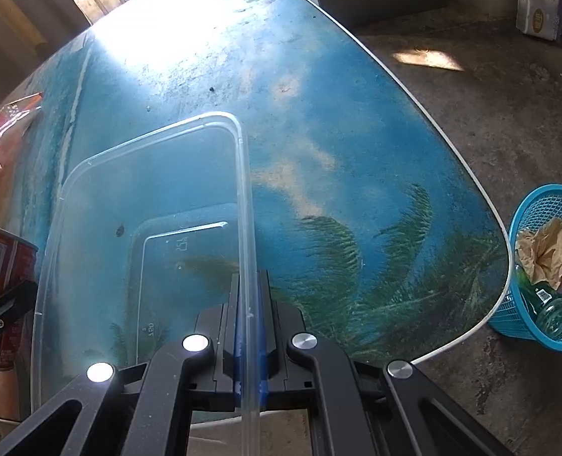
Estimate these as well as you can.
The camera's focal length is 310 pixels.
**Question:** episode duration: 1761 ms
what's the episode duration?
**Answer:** 1761 ms

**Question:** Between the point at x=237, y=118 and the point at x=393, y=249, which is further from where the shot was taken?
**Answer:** The point at x=237, y=118 is more distant.

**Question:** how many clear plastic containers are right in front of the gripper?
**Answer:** Just one

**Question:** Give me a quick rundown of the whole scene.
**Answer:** A black gripper reaches over a worn blue table printed with palm fronds, with a clear plastic container in front of it. Part of a dark red item shows at the left edge. On the bare grey floor to the right there's a basket with some discarded-looking items in it.

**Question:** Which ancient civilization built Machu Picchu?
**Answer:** Machu Picchu was built by the Inca in the 15th century.

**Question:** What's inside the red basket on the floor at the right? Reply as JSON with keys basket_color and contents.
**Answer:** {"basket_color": "blue, not red", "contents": "a green bottle and crumpled brown paper or wrapping"}

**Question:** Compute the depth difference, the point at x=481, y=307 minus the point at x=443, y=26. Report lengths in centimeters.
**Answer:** -68.9 centimetres, approximately.

